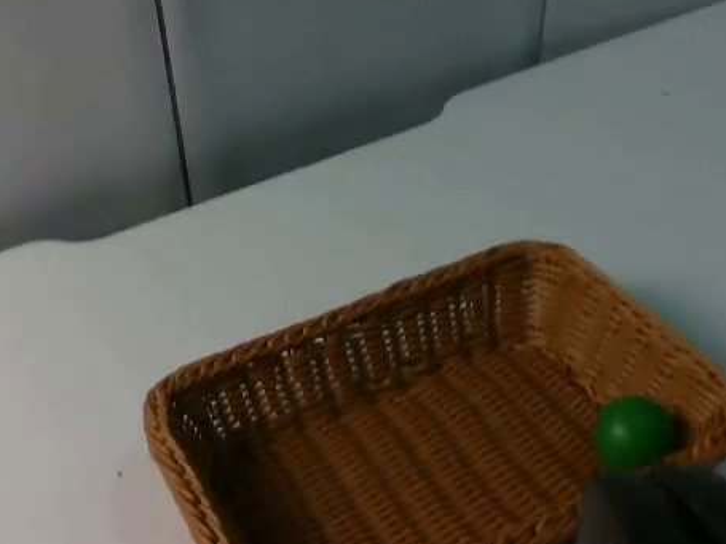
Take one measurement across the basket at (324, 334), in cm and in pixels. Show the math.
Actual size: about 28.8 cm
Edge pixels: (190, 534), (687, 341)
Size in pixels = sqrt((687 - 190)^2 + (534 - 341)^2) = 533 px
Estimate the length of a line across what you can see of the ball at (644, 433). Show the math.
Actual size: about 4.7 cm
Edge pixels: (594, 433), (685, 433)
Size in pixels = 685 - 594 = 91 px
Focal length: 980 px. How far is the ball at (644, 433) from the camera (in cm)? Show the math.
Depth = focal length * actual size / size in pixels = 980 * 4.7 / 91 = 50.6 cm
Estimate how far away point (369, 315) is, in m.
0.604
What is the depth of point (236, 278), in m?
0.744
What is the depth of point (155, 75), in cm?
81.5
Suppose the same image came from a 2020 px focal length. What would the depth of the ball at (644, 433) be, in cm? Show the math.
Depth = focal length * actual size / size in pixels = 2020 * 4.7 / 91 = 104.3 cm
